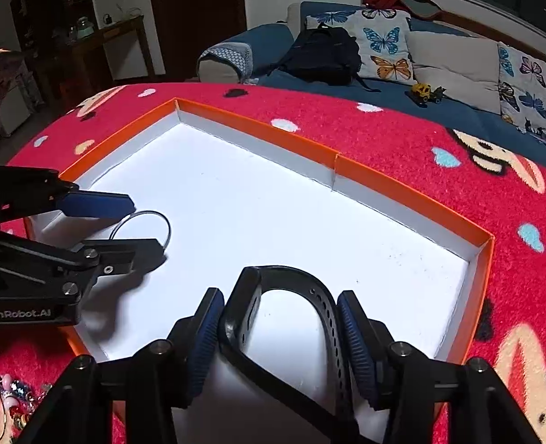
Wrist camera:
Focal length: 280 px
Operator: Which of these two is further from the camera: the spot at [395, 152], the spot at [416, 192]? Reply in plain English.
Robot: The spot at [395, 152] is farther.
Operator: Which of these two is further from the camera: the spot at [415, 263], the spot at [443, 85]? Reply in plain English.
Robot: The spot at [443, 85] is farther.
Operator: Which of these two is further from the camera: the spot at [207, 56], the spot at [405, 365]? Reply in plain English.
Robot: The spot at [207, 56] is farther.
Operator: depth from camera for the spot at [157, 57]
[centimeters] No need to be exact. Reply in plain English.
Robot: Depth: 203 cm.
